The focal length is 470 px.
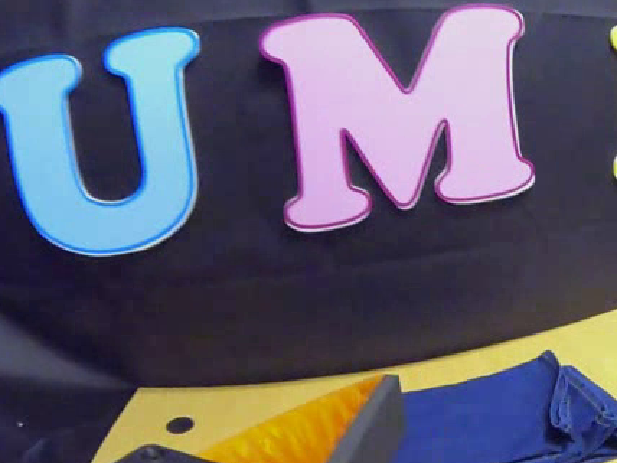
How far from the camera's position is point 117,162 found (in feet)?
1.984

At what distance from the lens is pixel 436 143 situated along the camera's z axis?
58.2cm

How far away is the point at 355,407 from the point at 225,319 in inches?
23.40

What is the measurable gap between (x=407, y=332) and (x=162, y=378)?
45.2cm

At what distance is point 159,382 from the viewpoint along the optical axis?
2.538 ft

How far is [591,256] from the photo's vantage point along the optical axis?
0.651 metres

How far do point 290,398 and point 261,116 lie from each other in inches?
19.80

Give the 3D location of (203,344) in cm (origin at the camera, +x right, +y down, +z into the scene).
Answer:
(-18.4, 20.3, 72.7)

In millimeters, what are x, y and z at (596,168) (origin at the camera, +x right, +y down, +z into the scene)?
(434, -106, 596)

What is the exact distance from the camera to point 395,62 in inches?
21.51

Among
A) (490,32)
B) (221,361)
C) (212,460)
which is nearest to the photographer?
(212,460)

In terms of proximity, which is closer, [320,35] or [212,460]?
[212,460]

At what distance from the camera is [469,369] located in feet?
2.232

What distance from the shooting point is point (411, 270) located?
662 millimetres

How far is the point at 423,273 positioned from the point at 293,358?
26.5 cm

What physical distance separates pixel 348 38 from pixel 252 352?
54.1cm

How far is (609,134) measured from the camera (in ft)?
1.888

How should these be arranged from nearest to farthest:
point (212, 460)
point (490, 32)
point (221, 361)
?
point (212, 460) < point (490, 32) < point (221, 361)

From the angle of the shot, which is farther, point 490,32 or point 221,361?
point 221,361

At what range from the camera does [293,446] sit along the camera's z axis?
109mm

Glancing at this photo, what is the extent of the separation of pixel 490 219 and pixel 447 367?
286 mm

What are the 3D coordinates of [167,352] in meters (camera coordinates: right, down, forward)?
(-0.257, 0.228, 0.743)

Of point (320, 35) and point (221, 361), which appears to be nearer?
point (320, 35)
